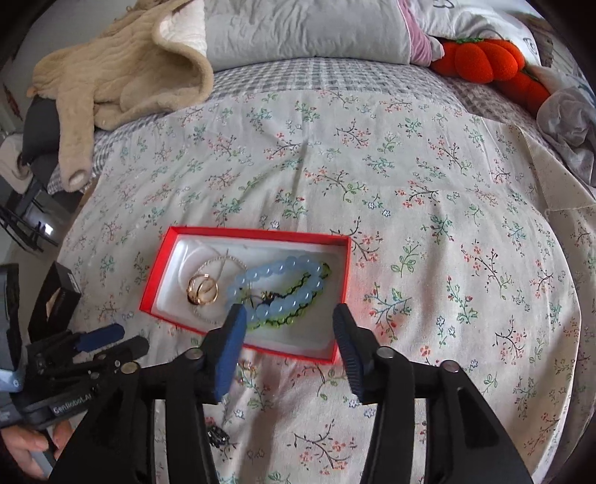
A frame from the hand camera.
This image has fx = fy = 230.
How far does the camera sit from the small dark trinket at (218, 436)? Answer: 15.2 cm
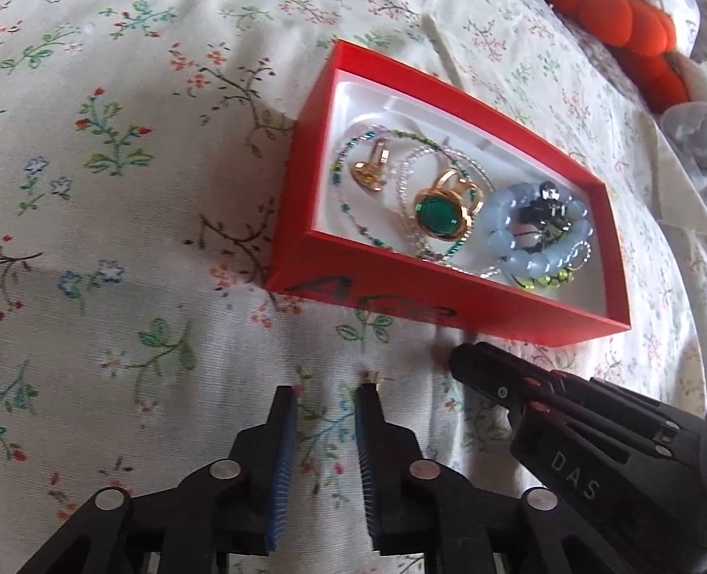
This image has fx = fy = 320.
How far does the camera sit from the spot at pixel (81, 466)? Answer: 9.2 cm
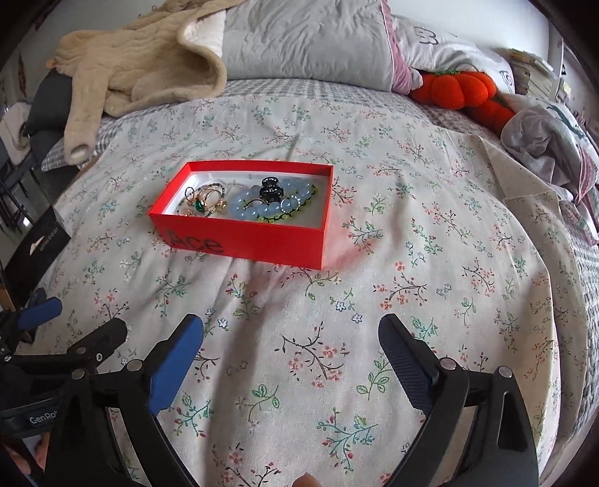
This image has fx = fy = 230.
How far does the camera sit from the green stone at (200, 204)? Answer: 21.2 cm
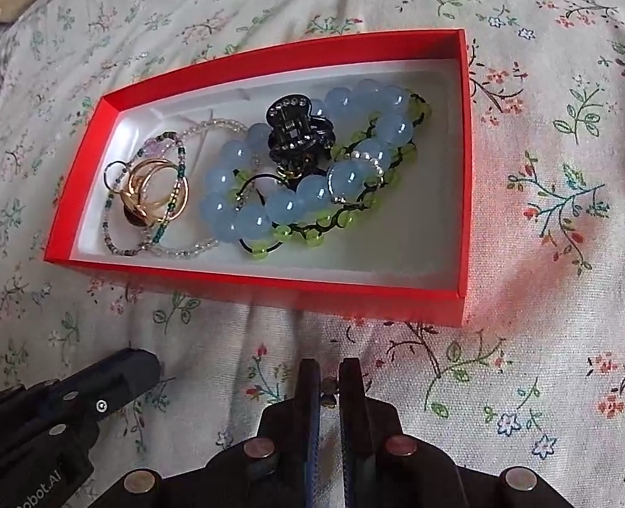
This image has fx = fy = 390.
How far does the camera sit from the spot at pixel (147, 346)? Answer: 18.3 cm
